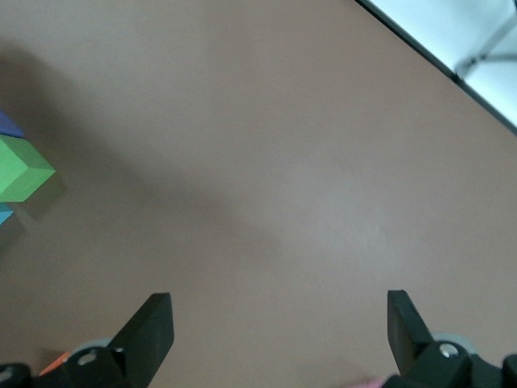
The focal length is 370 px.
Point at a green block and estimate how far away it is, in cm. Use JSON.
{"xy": [24, 167], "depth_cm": 44.2}
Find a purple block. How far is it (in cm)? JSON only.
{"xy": [9, 128], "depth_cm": 48.3}
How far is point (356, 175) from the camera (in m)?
0.546
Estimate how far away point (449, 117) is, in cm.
56.9
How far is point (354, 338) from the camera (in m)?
0.526
